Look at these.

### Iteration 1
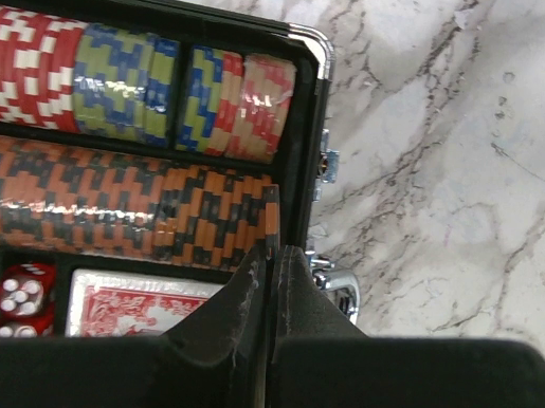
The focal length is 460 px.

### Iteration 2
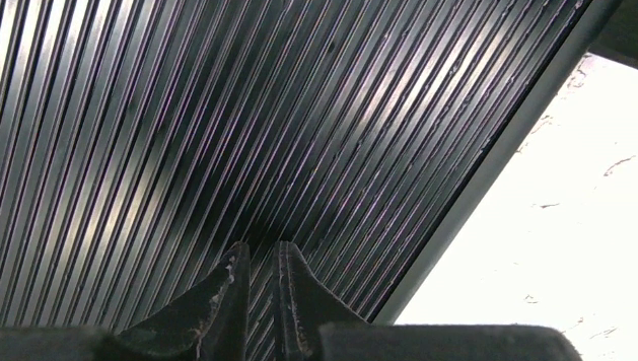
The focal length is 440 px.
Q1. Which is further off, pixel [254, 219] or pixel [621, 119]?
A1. Pixel [621, 119]

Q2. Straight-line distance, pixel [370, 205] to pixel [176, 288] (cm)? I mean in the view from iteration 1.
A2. 9.7 centimeters

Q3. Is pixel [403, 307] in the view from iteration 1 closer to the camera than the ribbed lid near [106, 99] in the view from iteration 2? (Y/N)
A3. N

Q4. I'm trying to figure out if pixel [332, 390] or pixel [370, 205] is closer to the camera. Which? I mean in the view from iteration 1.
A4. Pixel [332, 390]

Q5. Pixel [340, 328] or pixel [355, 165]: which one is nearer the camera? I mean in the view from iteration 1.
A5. Pixel [340, 328]

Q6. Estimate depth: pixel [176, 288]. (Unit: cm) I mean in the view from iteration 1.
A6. 18.5 centimeters

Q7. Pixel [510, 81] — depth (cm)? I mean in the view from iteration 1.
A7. 21.8 centimeters

